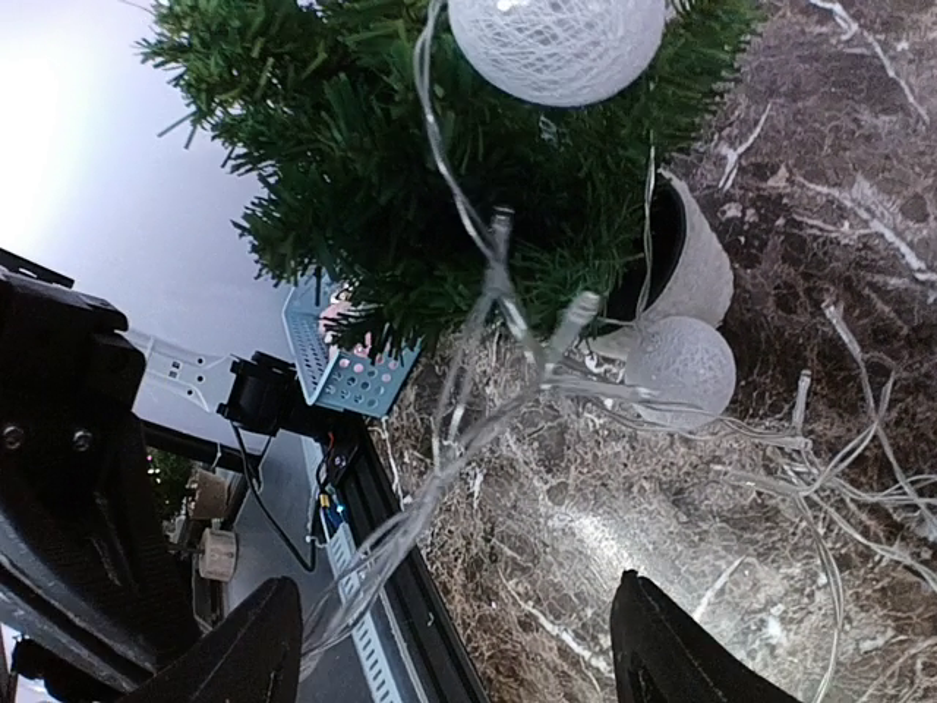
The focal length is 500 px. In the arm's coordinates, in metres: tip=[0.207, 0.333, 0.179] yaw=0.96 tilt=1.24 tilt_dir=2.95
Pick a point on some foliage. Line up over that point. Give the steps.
Foliage: at (300, 87)
Where the gripper would land: (740, 601)
Error right in the image: about 0.002 m
Error up in the image: about 0.132 m
Image right, in the arm's axes = (cos(yaw), sin(yaw)) = (cos(0.96), sin(0.96)) = (0.574, 0.819)
Image up, in the arm's axes = (-sin(yaw), cos(yaw)) = (-0.819, 0.574)
Move = error right * image right + error up * image up = 0.002 * (0.574, 0.819) + 0.132 * (-0.819, 0.574) = (-0.107, 0.077) m
Goal = tip + move = (0.207, 0.333) + (-0.107, 0.077) = (0.100, 0.410) m
Distance to move = sqrt((-0.107)^2 + 0.077^2) = 0.132 m
Already lined up (within 0.02 m)? 0.132 >= 0.02, so no
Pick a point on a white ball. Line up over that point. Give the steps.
White ball: at (551, 51)
Where the gripper would land: (740, 601)
Error right in the image: about 0.063 m (measured parallel to the ground, though from here the point appears left of the landing spot)
Error up in the image: about 0.099 m
Image right, in the arm's axes = (cos(yaw), sin(yaw)) = (cos(0.96), sin(0.96)) = (0.574, 0.819)
Image up, in the arm's axes = (-sin(yaw), cos(yaw)) = (-0.819, 0.574)
Move = error right * image right + error up * image up = 0.063 * (0.574, 0.819) + 0.099 * (-0.819, 0.574) = (-0.045, 0.108) m
Goal = tip + move = (0.207, 0.333) + (-0.045, 0.108) = (0.162, 0.441) m
Distance to move = sqrt((-0.045)^2 + 0.108^2) = 0.117 m
Already lined up (within 0.02 m)? 0.117 >= 0.02, so no
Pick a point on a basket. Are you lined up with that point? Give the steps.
Basket: at (340, 380)
Where the gripper would land: (740, 601)
Error right in the image: about -0.288 m
Error up in the image: about 0.227 m
Image right, in the arm's axes = (cos(yaw), sin(yaw)) = (cos(0.96), sin(0.96)) = (0.574, 0.819)
Image up, in the arm's axes = (-sin(yaw), cos(yaw)) = (-0.819, 0.574)
Move = error right * image right + error up * image up = -0.288 * (0.574, 0.819) + 0.227 * (-0.819, 0.574) = (-0.351, -0.106) m
Goal = tip + move = (0.207, 0.333) + (-0.351, -0.106) = (-0.144, 0.227) m
Distance to move = sqrt((-0.351)^2 + (-0.106)^2) = 0.367 m
Lined up (within 0.02 m)? 0.367 >= 0.02, so no
